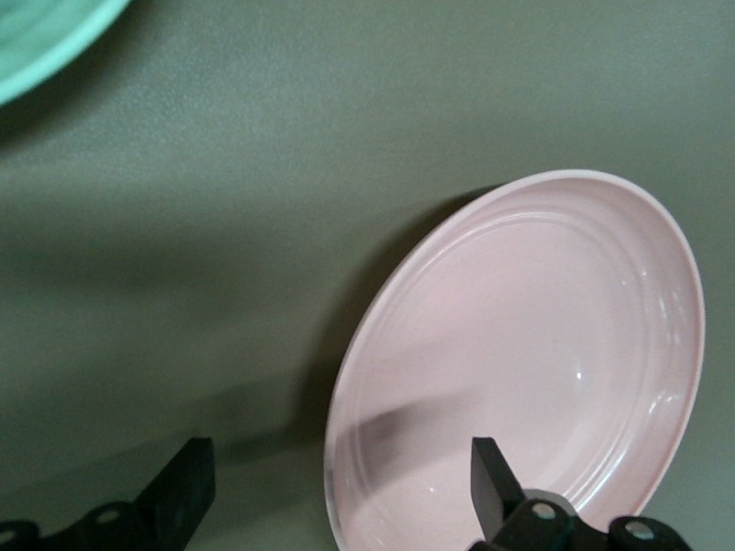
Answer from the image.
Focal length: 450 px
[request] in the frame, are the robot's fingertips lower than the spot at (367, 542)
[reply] no
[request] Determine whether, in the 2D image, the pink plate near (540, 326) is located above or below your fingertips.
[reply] above
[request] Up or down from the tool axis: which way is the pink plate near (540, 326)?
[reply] up
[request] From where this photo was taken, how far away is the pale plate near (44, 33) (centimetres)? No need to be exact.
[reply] 11
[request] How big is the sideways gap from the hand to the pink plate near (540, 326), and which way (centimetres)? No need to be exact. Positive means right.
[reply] +9
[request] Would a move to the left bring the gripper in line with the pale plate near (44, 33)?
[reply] yes
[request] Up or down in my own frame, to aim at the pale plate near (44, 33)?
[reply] up
